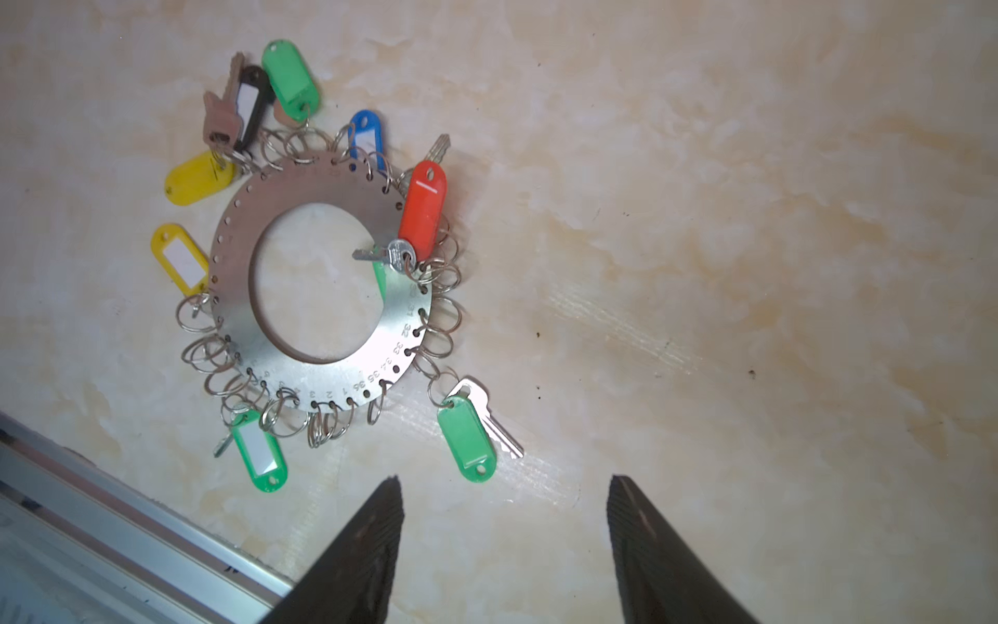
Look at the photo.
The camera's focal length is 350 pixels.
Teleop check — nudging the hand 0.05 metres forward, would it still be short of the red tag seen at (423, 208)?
Yes.
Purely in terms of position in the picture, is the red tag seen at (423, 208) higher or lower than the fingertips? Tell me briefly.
The red tag seen at (423, 208) is higher in the picture.
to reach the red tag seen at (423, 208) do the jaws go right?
No.
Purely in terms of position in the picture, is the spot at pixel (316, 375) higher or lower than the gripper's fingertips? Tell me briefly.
The spot at pixel (316, 375) is higher in the picture.
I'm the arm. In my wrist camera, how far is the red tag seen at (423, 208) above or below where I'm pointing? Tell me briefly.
Looks like 0.045 metres up.
